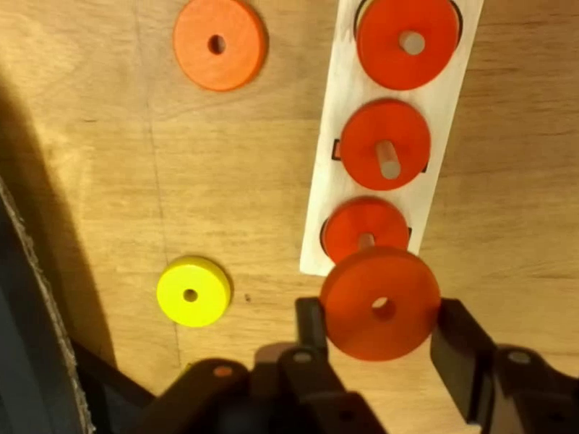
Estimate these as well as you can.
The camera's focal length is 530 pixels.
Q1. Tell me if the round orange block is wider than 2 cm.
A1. yes

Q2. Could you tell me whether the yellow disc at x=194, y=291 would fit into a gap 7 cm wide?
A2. yes

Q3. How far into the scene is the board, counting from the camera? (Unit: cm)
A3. 26.0 cm

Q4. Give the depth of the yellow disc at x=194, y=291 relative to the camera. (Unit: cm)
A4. 27.7 cm

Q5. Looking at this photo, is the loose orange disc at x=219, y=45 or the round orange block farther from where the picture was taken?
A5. the loose orange disc

